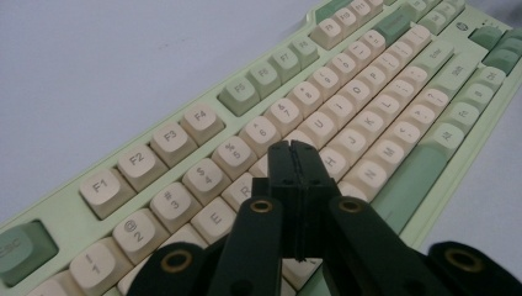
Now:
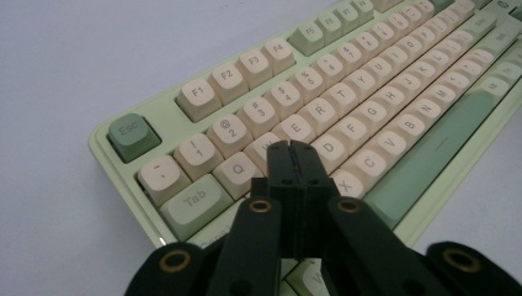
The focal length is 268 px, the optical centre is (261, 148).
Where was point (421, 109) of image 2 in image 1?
[365, 175]
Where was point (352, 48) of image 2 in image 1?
[289, 104]
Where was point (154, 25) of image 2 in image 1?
[84, 76]
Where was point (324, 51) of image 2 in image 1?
[259, 107]
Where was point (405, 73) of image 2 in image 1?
[350, 127]
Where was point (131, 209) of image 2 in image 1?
out of view
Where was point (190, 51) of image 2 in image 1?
[121, 106]
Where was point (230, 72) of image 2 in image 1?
[141, 154]
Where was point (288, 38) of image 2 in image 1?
[218, 96]
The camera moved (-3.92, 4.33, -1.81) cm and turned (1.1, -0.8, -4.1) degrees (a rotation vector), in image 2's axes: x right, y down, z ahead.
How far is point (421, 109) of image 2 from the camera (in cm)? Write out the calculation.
Match in image 1: (365, 175)
Lens distortion: small
Without the rotation = (365, 175) rotated by (-1.1, 0.8, 4.1) degrees = (367, 188)
Disparity in y = 188 − 109 = 79 px
Pixels from centre = 188 − 148 = 40 px
Depth = (focal length × move down − pixels from centre × move ahead) ÷ disparity = (268 × 4.33 − 40 × (-1.81)) ÷ 79 = (1160.44 − (-72.4)) ÷ 79 = 1232.84 ÷ 79 = 15.6 cm
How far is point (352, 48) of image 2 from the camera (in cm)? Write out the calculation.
Match in image 1: (289, 104)
Lens distortion: small
Without the rotation = (289, 104) rotated by (-1.1, 0.8, 4.1) degrees = (296, 111)
Disparity in y = 111 − 48 = 63 px
Pixels from centre = 111 − 148 = -37 px
Depth = (focal length × move down − pixels from centre × move ahead) ÷ disparity = (268 × 4.33 − (-37) × (-1.81)) ÷ 63 = (1160.44 − 66.97) ÷ 63 = 1093.47 ÷ 63 = 17.4 cm
